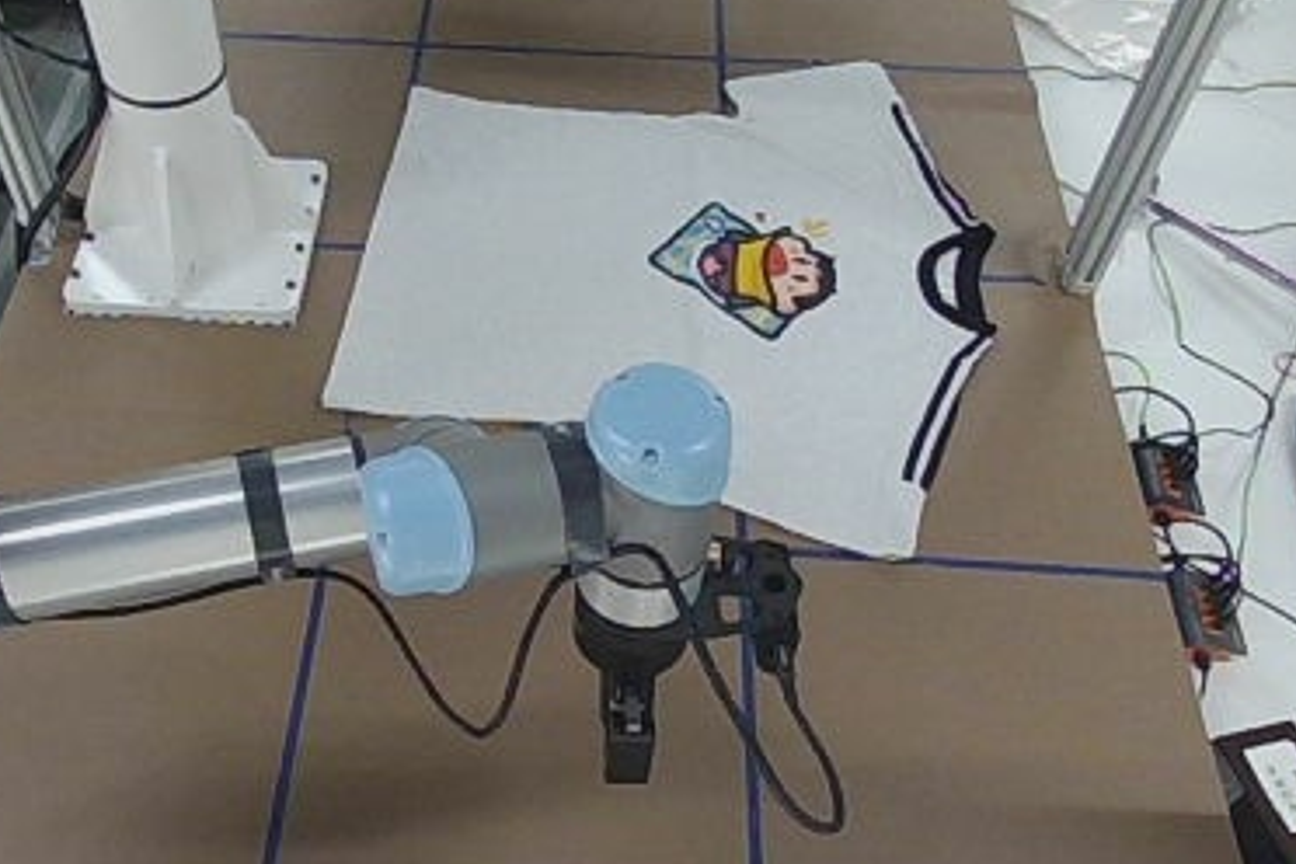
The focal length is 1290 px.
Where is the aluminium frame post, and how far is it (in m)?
(1217, 1), 1.141 m
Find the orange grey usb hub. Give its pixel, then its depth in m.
(1168, 475), 1.381 m
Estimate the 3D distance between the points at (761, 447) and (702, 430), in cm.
68.3
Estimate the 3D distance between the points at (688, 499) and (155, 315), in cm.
92.6
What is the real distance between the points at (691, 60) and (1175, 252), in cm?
66.5
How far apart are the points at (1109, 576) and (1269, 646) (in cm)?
22.8
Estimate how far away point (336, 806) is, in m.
1.087
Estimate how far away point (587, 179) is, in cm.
155.1
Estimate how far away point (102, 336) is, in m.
1.402
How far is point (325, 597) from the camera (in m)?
1.204
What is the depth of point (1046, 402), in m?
1.348
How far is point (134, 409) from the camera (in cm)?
134.3
